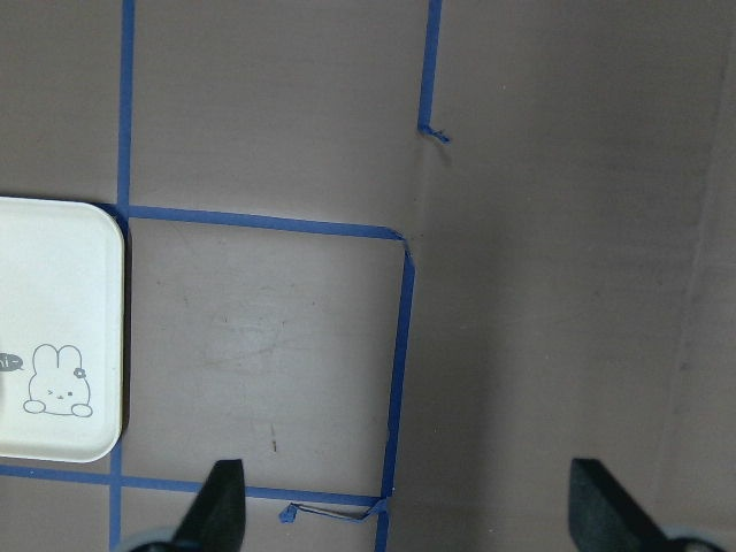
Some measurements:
At what distance from the camera does pixel x=487, y=190 appear, in inches? -> 17.3
What is the distance between the camera and pixel x=298, y=527, in inches? -> 19.0
Depth reading at pixel x=538, y=247, in inches? -> 17.5
What's the as-the-crow-flies distance from pixel x=131, y=529 to pixel x=156, y=246, in inches? -> 10.2
What's the distance to pixel x=116, y=316 from the camera position, in inches? -> 17.7
Give the depth of pixel x=156, y=246 relative to the camera. (in inches) -> 17.5
